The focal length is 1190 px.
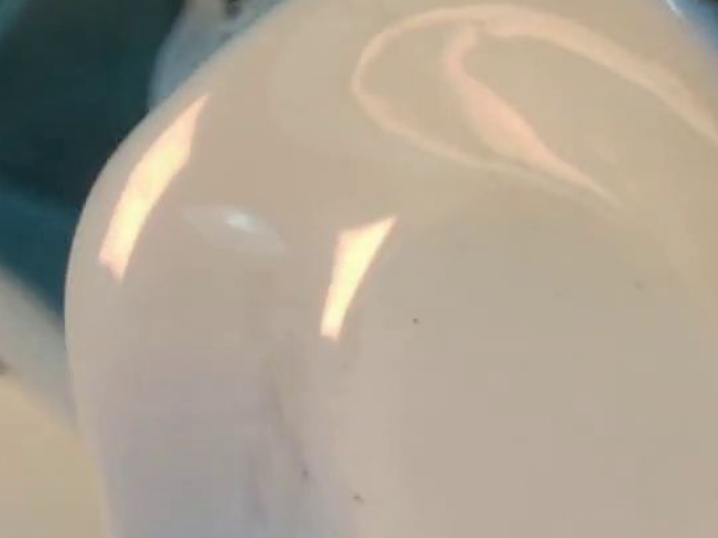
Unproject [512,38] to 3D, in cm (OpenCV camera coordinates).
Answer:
(1.6, -2.5, 12.6)

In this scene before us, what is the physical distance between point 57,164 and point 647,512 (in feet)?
1.38

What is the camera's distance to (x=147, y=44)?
53.0 centimetres

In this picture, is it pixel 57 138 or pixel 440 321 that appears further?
pixel 57 138

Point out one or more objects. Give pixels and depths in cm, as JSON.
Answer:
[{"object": "small white dish", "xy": [483, 304], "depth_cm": 14.8}]

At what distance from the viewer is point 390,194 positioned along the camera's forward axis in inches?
5.99

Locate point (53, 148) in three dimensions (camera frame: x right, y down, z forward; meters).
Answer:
(-0.131, -0.052, 0.517)

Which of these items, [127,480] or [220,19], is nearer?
[127,480]

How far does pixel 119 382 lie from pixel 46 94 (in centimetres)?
36.3

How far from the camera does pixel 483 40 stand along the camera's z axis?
0.13m

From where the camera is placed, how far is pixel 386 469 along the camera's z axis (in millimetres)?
163

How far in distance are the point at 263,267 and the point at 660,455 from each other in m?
0.06

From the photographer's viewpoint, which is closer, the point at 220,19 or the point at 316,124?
the point at 316,124

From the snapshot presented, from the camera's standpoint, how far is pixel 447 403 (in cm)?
15.5

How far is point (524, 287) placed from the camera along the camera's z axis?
5.67 inches

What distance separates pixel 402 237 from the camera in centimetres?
15.4

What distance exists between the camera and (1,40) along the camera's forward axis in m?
0.48

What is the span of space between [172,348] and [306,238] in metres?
0.03
